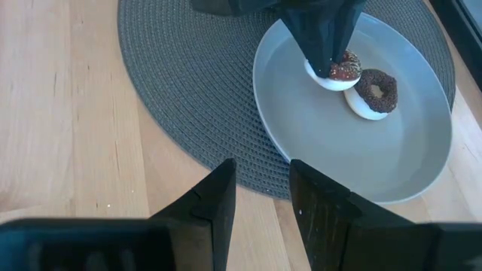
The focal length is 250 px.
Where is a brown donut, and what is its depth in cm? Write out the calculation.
Position in the image: (382, 105)
Endpoints: (359, 81), (397, 101)
Size in pixels = √((397 - 359)² + (101 - 81)²) = 43 px
Physical size ≈ 3.8 cm
Distance = focal length × physical size / size in pixels = 250 × 3.8 / 43 = 22.1 cm
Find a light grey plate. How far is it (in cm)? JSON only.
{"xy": [382, 156], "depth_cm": 22.3}
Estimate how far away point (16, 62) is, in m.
0.19
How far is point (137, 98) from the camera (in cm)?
19.9
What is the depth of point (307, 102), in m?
0.23
